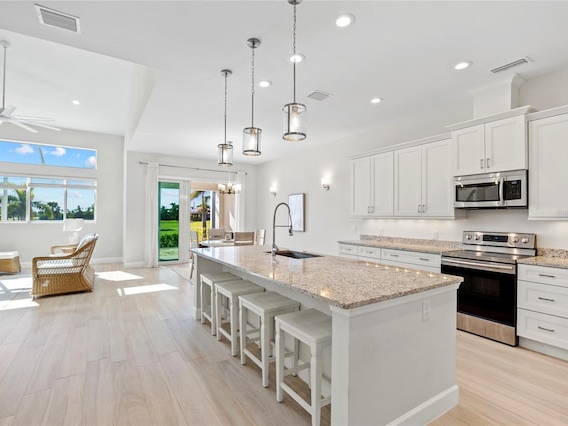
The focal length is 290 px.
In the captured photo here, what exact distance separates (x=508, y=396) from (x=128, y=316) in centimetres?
387

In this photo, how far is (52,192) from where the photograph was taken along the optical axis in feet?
22.8

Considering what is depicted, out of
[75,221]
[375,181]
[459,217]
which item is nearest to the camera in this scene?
[459,217]

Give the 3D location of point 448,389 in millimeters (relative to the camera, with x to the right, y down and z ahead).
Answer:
(1104, 1188, 1999)

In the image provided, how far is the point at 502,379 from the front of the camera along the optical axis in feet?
7.76

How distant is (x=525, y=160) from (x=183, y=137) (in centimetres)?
518

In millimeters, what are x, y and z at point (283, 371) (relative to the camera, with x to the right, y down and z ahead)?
(-7, 1093, 2004)

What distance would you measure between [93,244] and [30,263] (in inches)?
136

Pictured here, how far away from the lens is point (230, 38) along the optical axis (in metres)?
2.44

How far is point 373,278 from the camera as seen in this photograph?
6.42 feet

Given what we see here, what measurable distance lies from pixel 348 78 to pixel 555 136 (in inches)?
81.4

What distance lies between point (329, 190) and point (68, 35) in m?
4.61

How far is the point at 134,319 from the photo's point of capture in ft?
11.5

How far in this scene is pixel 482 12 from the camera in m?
2.20

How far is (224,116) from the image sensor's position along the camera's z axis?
4401mm

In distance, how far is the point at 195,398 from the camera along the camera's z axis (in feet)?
6.67

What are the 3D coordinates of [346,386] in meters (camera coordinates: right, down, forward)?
(0.31, 0.88, 1.49)

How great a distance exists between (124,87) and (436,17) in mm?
4901

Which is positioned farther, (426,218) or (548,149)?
(426,218)

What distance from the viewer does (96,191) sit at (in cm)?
742

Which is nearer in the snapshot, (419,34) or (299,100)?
(419,34)

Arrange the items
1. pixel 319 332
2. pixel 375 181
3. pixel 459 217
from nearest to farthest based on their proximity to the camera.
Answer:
pixel 319 332, pixel 459 217, pixel 375 181

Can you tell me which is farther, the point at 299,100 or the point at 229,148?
the point at 299,100
